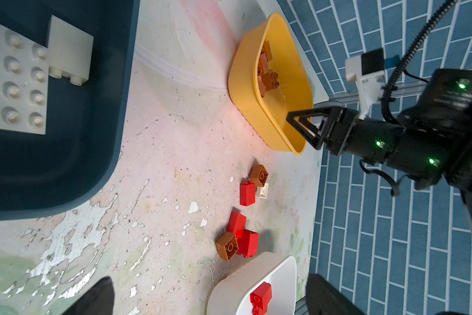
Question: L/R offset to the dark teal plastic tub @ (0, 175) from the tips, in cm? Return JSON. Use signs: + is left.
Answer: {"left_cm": 16.4}

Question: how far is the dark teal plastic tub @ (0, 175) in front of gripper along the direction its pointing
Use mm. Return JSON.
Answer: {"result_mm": 75}

